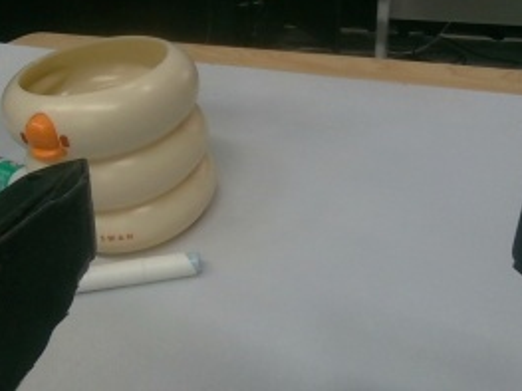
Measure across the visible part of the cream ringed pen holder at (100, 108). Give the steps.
Physical size ≈ 12.5 cm
Edge pixels: (87, 46), (141, 249)
Apparent size = √((141 - 87)² + (249 - 46)²) = 210 px
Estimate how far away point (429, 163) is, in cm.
28.9
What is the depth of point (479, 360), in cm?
17.8
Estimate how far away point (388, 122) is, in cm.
33.7
